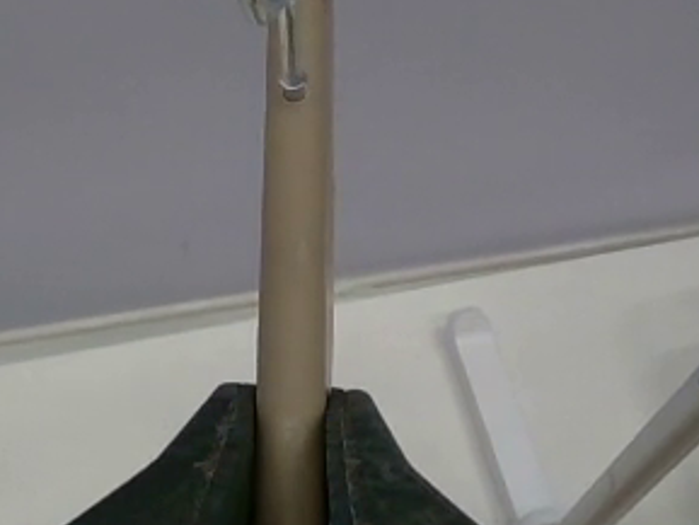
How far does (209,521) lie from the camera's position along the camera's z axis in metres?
0.090

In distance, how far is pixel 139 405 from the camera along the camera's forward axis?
24.70 inches

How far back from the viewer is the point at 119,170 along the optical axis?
559 millimetres

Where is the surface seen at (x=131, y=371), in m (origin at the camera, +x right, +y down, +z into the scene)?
(-0.149, 0.074, 0.642)

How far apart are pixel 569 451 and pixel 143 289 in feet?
1.046

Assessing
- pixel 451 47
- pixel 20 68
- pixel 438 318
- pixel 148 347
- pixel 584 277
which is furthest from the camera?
pixel 584 277

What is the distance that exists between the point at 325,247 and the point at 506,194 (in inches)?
22.55

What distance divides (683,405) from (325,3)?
0.329 m

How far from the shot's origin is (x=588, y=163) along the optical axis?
0.698m

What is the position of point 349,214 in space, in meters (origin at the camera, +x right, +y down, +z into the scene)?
(0.000, -0.033, 0.661)

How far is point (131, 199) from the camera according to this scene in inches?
22.91

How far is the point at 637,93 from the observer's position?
0.646 meters

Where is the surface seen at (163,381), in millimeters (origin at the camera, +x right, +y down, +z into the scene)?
(-127, 81, 641)

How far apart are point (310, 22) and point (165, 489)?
0.267 feet

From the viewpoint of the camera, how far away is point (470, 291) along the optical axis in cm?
73.3

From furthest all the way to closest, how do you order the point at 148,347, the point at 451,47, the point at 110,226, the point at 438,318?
the point at 438,318 → the point at 148,347 → the point at 110,226 → the point at 451,47

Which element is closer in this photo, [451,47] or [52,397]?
[451,47]

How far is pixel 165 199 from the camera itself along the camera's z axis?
59.1 cm

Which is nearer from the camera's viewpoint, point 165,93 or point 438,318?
point 165,93

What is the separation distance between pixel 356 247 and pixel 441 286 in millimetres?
79

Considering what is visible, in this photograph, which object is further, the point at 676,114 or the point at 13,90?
the point at 676,114

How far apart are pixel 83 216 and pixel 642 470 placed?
0.355 meters

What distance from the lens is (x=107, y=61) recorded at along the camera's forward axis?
0.489 meters
